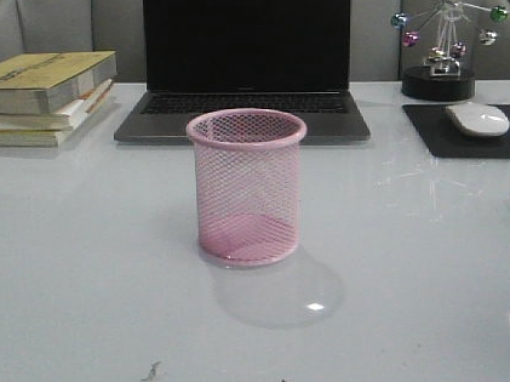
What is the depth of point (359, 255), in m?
0.471
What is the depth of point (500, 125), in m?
0.693
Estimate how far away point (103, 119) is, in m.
0.817
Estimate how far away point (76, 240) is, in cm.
49.5
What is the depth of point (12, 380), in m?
0.342
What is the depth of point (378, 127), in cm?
76.6
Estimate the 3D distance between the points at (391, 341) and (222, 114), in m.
0.221
